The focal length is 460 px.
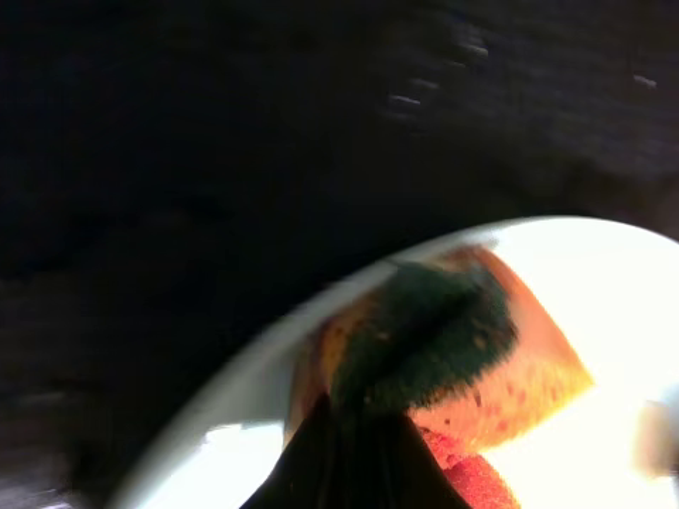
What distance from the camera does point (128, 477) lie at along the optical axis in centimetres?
9.1

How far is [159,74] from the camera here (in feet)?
0.25

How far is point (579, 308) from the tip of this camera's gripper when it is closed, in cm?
6.3

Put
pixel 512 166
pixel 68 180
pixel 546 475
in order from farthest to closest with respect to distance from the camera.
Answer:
pixel 546 475 → pixel 512 166 → pixel 68 180

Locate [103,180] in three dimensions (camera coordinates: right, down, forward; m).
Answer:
(-0.039, -0.012, 0.078)

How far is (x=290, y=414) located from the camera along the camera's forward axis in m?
0.09

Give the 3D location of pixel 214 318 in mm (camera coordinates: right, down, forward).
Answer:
(-24, 12, 89)

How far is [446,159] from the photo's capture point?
97mm

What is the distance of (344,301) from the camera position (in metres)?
0.09

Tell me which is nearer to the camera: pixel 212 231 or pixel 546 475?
pixel 212 231

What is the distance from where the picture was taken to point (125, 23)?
0.07 meters

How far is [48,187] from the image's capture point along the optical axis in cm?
7.5

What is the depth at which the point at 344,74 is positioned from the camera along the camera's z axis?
8.6 cm

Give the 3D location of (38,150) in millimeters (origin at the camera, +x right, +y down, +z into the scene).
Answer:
(-47, -16, 74)

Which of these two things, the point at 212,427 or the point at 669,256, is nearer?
the point at 212,427

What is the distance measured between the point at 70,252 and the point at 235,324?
1.23 inches

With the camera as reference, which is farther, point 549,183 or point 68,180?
point 549,183

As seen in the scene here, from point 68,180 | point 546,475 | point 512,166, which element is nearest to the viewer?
point 68,180

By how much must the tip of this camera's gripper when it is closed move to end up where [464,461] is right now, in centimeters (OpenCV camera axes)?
(2.4, 1.0, 0.2)

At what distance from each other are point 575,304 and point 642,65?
2.40 inches

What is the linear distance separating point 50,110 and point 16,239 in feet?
0.07

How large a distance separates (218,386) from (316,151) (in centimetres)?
5.0

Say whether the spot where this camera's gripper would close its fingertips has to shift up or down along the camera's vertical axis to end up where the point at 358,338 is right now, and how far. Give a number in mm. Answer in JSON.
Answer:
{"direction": "up", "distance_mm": 19}

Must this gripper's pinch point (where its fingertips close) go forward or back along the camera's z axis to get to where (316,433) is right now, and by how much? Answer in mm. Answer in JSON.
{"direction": "back", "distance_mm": 21}

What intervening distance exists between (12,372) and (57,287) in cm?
1.7

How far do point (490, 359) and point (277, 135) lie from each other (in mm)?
60

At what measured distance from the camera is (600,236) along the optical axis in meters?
0.11
